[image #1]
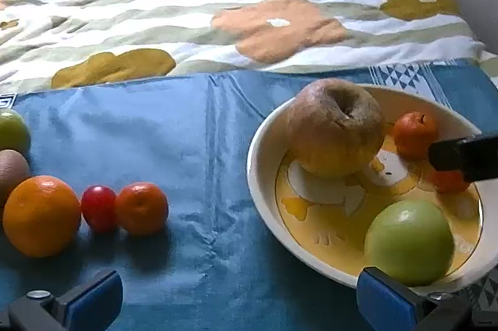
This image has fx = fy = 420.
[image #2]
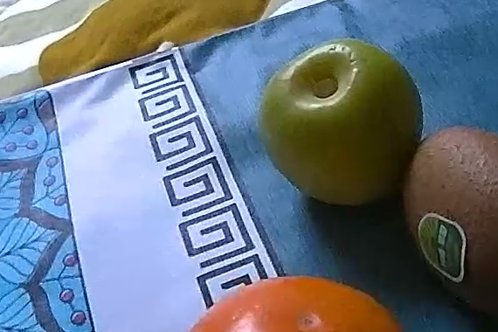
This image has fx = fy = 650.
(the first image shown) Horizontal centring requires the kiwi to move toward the right.
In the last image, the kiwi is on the right.
